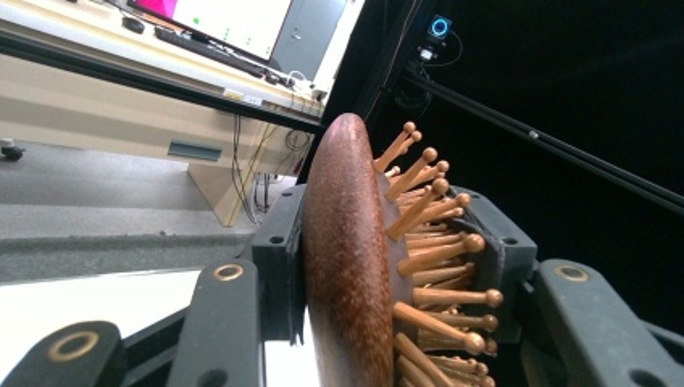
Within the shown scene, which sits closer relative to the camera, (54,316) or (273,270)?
(273,270)

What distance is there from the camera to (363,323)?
6.6 cm

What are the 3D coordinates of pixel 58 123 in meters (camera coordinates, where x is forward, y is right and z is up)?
(1.131, -0.923, 0.227)

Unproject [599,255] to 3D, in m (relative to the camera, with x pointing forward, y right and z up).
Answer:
(1.000, 0.745, -0.182)

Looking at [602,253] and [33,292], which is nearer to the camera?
[33,292]

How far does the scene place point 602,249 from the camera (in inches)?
39.16

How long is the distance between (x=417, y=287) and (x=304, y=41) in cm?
495.3

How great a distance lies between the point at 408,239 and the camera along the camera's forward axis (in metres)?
0.10

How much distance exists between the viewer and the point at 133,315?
0.40 meters

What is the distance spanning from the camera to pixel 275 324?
0.08 m

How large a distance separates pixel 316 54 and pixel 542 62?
402.3cm

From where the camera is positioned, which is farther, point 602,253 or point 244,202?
point 244,202

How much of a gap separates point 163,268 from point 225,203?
49.9cm

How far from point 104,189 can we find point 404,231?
1835mm

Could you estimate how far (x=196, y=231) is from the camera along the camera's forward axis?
161.7 cm

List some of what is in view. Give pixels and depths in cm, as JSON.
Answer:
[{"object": "brush", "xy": [355, 273], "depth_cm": 6.9}]

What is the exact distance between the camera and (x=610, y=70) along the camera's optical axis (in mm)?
988

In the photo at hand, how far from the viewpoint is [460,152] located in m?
1.33
